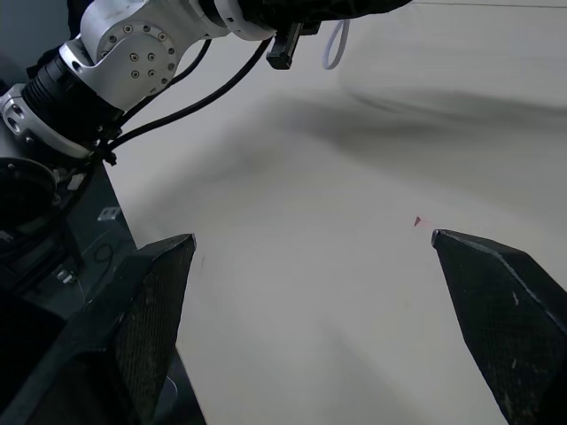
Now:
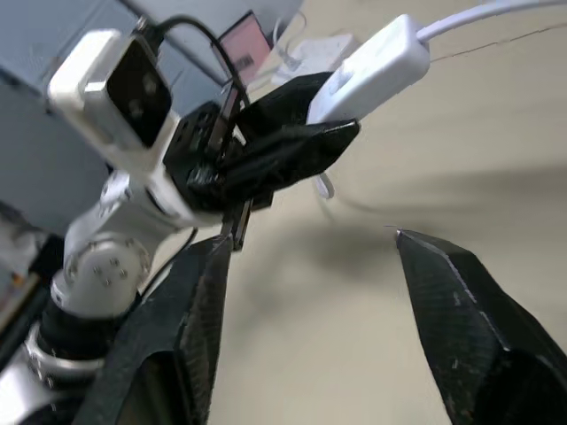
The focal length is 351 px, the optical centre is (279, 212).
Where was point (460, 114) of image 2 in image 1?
[476, 56]
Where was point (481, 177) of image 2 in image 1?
[479, 111]
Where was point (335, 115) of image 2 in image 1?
out of view
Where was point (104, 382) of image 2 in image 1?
on the gripper
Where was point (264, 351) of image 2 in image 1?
[229, 216]
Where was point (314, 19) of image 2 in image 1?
out of view
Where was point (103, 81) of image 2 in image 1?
out of view
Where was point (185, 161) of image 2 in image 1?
out of view
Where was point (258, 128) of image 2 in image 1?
out of view
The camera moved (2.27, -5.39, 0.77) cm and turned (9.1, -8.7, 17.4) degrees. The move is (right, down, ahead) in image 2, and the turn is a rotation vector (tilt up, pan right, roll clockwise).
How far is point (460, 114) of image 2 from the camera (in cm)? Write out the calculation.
Same point in image 1: (476, 56)
Lens distortion: small
With the camera's turn undone = (476, 56) rotated by (-9.1, 8.7, -17.4) degrees = (484, 48)
Disparity in y = 48 − 114 = -66 px
Pixels from centre = 48 − 212 = -164 px
Depth = (focal length × move down − pixels from centre × move ahead) ÷ disparity = (351 × (-5.39) − (-164) × 0.77) ÷ (-66) = (-1891.89 − (-126.28)) ÷ (-66) = -1765.61 ÷ (-66) = 26.8 cm
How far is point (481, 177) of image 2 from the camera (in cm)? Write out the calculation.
Same point in image 1: (479, 111)
Lens distortion: small
With the camera's turn undone = (479, 111) rotated by (-9.1, 8.7, -17.4) degrees = (509, 97)
Disparity in y = 97 − 177 = -80 px
Pixels from centre = 97 − 212 = -115 px
Depth = (focal length × move down − pixels from centre × move ahead) ÷ disparity = (351 × (-5.39) − (-115) × 0.77) ÷ (-80) = (-1891.89 − (-88.55)) ÷ (-80) = -1803.34 ÷ (-80) = 22.5 cm
